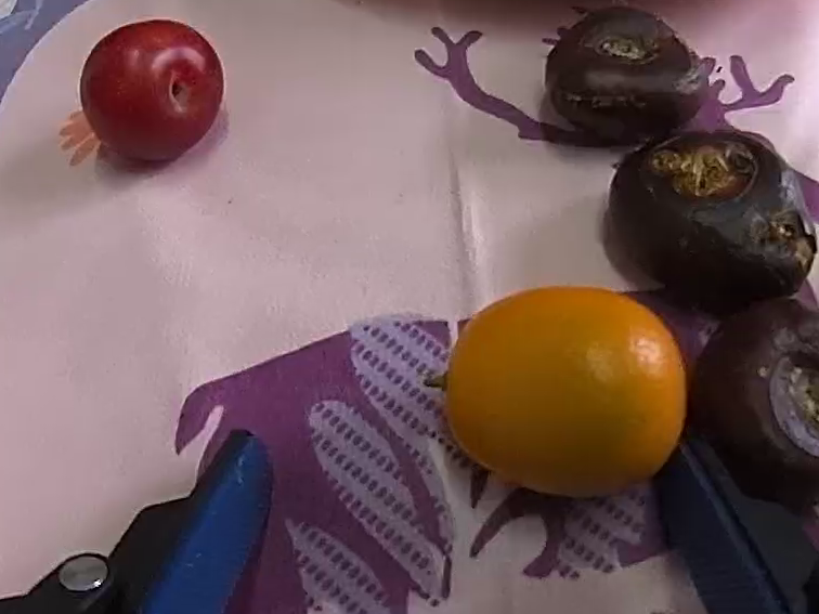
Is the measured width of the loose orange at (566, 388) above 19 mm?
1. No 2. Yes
2.
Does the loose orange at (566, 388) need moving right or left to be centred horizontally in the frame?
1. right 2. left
2.
